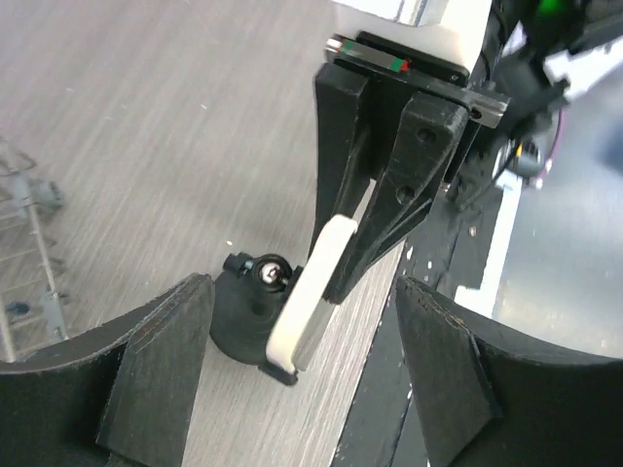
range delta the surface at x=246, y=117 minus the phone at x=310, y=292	11.8 in
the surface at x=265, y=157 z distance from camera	18.1 in
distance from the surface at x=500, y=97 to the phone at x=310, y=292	4.4 in
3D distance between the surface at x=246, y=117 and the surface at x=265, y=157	2.3 in
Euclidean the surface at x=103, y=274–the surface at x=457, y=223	16.3 in
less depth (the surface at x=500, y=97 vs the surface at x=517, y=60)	The surface at x=500, y=97
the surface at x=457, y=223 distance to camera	18.9 in
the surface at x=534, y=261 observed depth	19.1 in
